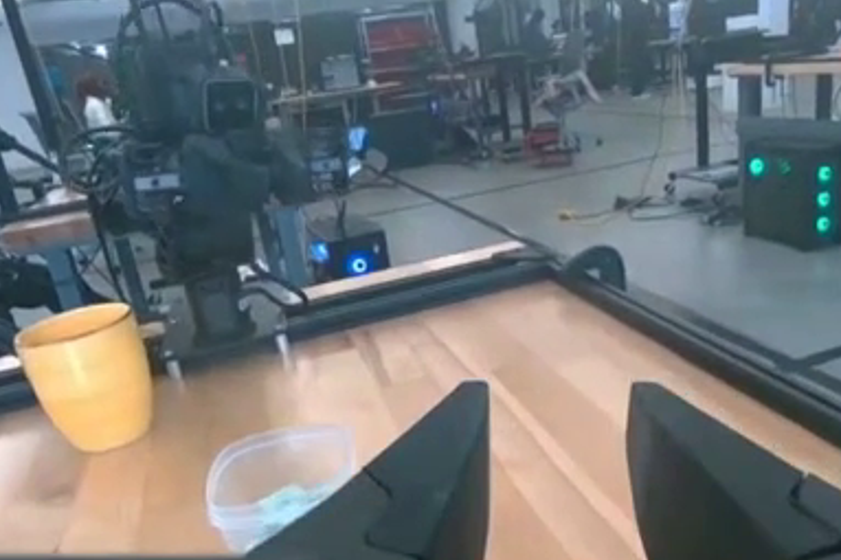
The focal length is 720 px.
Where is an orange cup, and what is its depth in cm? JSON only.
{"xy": [86, 376], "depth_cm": 54.4}
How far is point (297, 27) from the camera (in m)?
4.798
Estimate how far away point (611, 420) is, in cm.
51.5
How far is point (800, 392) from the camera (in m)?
0.488
